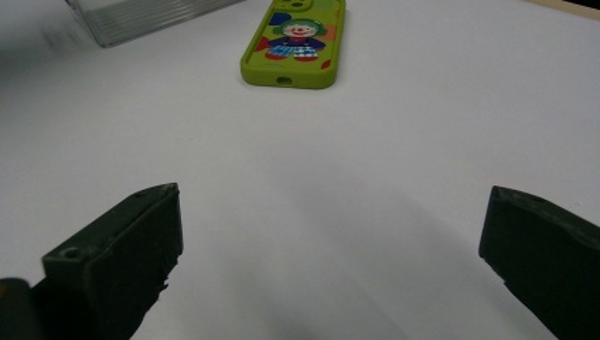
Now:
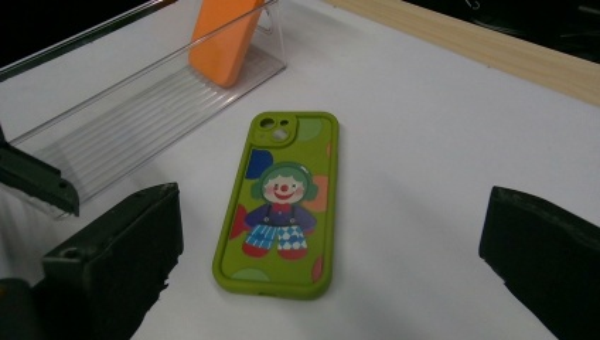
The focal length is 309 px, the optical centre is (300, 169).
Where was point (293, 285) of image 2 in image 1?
[306, 71]
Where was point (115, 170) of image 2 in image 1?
[154, 25]
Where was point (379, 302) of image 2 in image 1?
[373, 92]
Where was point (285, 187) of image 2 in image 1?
[300, 29]
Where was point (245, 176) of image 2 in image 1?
[268, 24]
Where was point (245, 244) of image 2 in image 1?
[267, 54]
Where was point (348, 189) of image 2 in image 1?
[351, 39]
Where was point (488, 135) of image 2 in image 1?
[466, 18]
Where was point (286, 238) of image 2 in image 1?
[301, 52]
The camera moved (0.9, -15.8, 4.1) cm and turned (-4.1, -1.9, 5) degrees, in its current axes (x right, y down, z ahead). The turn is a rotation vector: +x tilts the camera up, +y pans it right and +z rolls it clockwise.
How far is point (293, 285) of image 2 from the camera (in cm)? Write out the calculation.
In image 1: (306, 71)
Lens distortion: small
Without the rotation = (306, 71) rotated by (4.1, 1.9, -5) degrees = (307, 45)
Parallax in y = 45 - 285 = -240 px
Pixels from centre = 45 - 169 = -124 px
Depth = (focal length * move down - pixels from centre * move ahead) / parallax = (309 * (-15.8) - (-124) * 4.1) / (-240) = (-4882.2 - (-508.4)) / (-240) = -4373.8 / (-240) = 18.2 cm
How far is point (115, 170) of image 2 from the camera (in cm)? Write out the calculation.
In image 1: (154, 25)
Lens distortion: small
Without the rotation = (154, 25) rotated by (4.1, 1.9, -5) degrees = (148, 13)
Parallax in y = 13 - 170 = -157 px
Pixels from centre = 13 - 169 = -156 px
Depth = (focal length * move down - pixels from centre * move ahead) / parallax = (309 * (-15.8) - (-156) * 4.1) / (-157) = (-4882.2 - (-639.6)) / (-157) = -4242.6 / (-157) = 27.0 cm
